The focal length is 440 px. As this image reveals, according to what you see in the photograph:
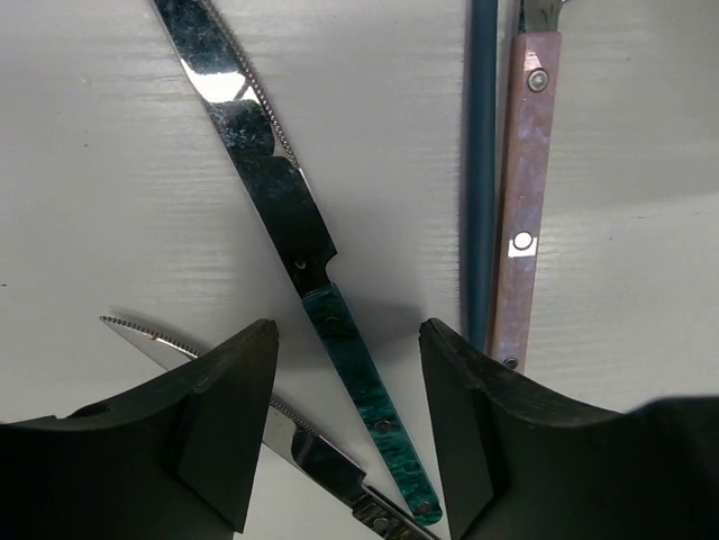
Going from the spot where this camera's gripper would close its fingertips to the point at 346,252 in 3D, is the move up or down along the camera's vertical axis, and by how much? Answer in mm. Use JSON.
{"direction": "up", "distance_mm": 24}

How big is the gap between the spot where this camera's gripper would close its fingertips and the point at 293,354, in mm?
22

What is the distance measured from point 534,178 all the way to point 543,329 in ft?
0.187

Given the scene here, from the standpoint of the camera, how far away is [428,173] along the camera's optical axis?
0.134m

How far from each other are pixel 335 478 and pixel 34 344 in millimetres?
118

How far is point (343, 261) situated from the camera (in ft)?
0.469

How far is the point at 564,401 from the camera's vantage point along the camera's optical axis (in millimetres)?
78

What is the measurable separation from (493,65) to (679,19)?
5.4 centimetres

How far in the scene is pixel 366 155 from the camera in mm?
131

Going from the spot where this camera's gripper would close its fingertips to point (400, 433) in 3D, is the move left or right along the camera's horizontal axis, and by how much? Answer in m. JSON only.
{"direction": "right", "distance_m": 0.020}

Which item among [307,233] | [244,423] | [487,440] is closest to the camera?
[487,440]

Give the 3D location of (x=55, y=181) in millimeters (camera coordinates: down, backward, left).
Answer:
(-28, -128, 90)

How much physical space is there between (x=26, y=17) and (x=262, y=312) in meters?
0.101

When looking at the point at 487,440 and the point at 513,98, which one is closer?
the point at 487,440

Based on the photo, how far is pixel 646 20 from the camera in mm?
122

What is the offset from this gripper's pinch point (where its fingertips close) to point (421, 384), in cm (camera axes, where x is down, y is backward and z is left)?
(2.4, -1.4, -2.8)

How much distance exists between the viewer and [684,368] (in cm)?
17.0

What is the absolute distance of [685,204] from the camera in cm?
14.4

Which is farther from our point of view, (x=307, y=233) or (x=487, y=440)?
(x=307, y=233)

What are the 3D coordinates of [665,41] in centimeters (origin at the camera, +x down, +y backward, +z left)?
(-6.7, -12.4, -8.7)

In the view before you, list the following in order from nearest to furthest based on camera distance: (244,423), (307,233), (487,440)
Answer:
(487,440)
(244,423)
(307,233)

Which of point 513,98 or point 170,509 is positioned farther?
point 513,98

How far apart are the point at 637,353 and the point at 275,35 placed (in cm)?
16.6

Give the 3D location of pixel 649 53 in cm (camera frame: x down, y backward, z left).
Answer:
(-6.4, -12.5, -8.3)

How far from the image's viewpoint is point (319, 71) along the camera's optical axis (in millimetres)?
121

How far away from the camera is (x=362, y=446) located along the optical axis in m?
0.173

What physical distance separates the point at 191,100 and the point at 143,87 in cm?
1.3
